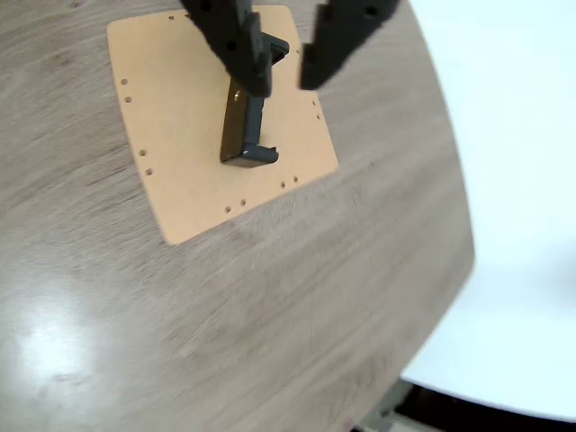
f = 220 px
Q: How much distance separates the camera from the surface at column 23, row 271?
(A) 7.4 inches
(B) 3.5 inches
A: (A) 7.4 inches
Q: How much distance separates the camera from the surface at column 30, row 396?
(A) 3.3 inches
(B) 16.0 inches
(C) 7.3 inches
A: (C) 7.3 inches
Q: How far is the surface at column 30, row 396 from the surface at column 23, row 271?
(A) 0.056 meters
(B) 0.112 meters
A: (B) 0.112 meters
